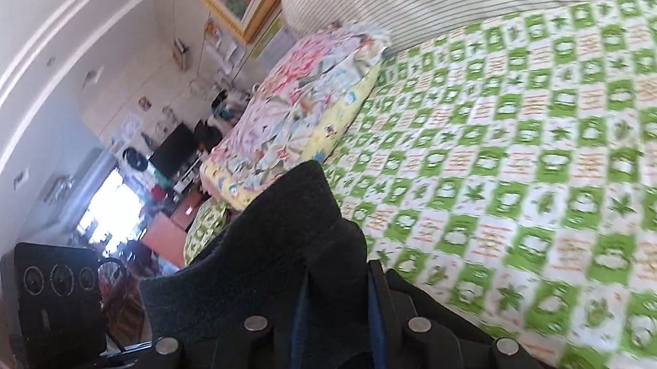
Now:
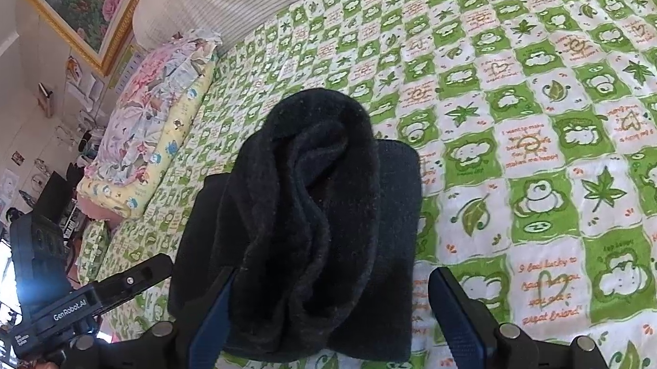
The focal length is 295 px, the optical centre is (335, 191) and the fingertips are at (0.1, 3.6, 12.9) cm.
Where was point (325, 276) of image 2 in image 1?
out of view
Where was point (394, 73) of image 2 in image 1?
[629, 197]
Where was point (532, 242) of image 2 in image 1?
out of view
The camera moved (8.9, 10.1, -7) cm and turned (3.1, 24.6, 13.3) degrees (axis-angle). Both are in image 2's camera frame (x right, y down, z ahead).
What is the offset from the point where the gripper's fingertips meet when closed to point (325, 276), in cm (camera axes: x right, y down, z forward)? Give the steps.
Match in image 1: out of view, so can't triangulate
Depth ≈ 13.4 cm
Right of the camera = (x − centre x) × depth / focal length = (325 − 335) × 13.4 / 295 = -0.5 cm
Down from the camera = (y − centre y) × depth / focal length = (276 − 191) × 13.4 / 295 = 3.9 cm
Offset = (right, down, depth) − fingertips = (-0.5, 3.9, 13.4) − (0.1, 3.6, 12.9) = (-0.6, 0.3, 0.5) cm
Between the fingers? yes
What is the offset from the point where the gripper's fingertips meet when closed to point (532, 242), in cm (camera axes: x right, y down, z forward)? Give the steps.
Match in image 1: out of view, so can't triangulate
Depth ≈ 12.2 cm
Right of the camera ≈ 9.9 cm
Down from the camera ≈ 2.5 cm
Offset = (right, down, depth) − fingertips = (9.9, 2.5, 12.2) − (0.1, 3.6, 12.9) = (9.8, -1.1, -0.7) cm
Between the fingers? no
